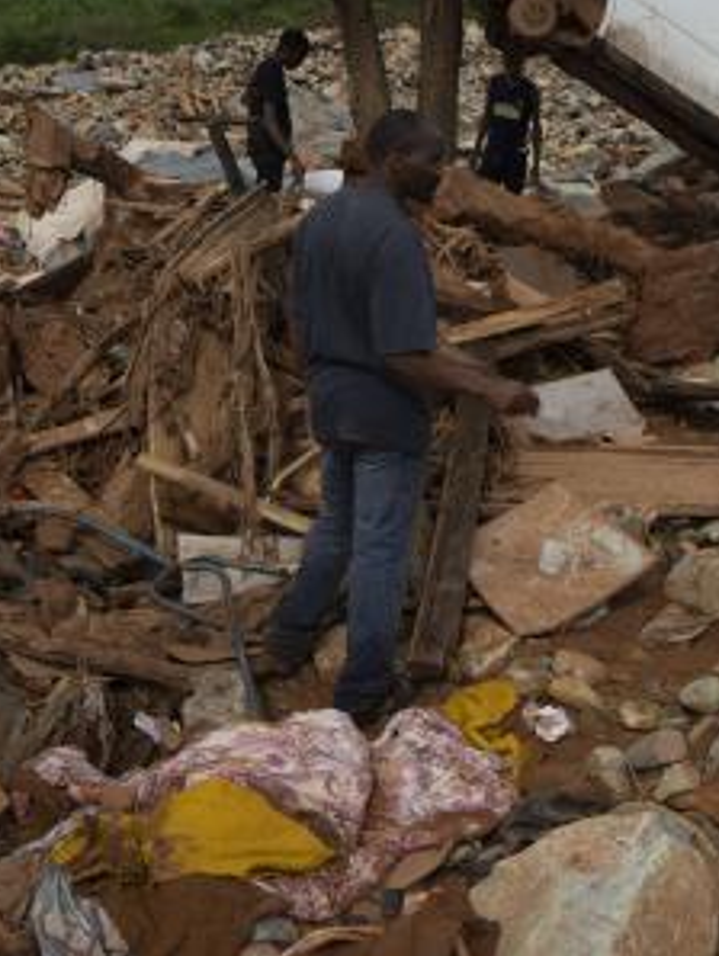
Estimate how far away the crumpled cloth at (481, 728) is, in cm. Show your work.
Edge pixels: (504, 677), (504, 768)
Actual span ≈ 23.4 cm
Span in pixels = 768 − 677 = 91 px
Focal length ≈ 1620 px
Depth = focal length × actual span / span in pixels = 1620 × 23.4 / 91 = 416.6 cm
